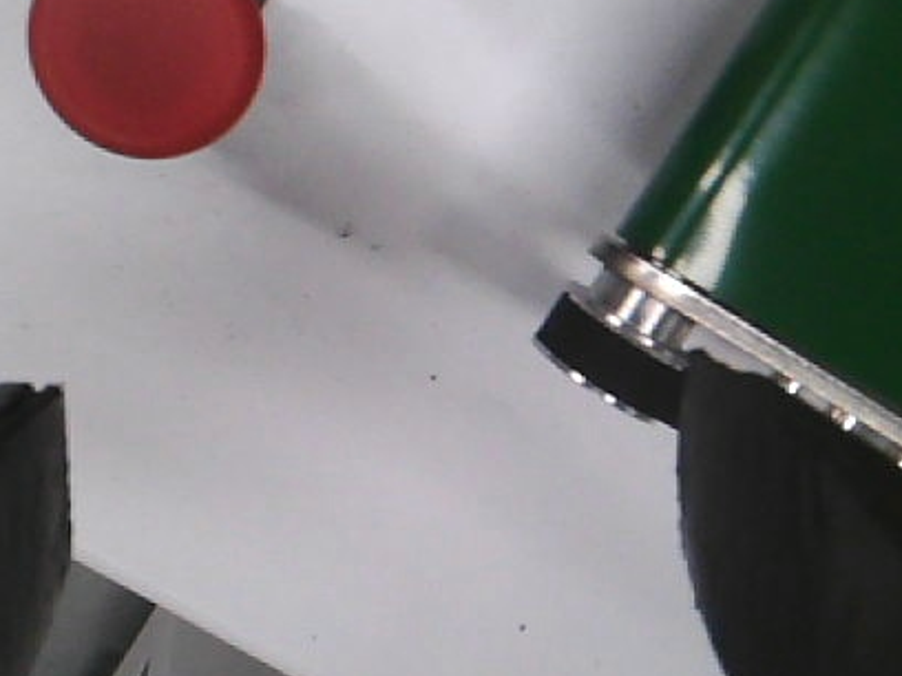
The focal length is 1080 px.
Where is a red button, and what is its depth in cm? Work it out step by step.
Pixel: (147, 25)
Edges: (29, 41), (264, 41)
Size in pixels = 264 - 29 = 235 px
Real size ≈ 3.7 cm
Distance = focal length × real size / size in pixels = 1080 × 3.7 / 235 = 17.0 cm
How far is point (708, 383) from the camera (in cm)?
11.7
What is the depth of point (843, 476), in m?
0.090
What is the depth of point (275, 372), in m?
0.264
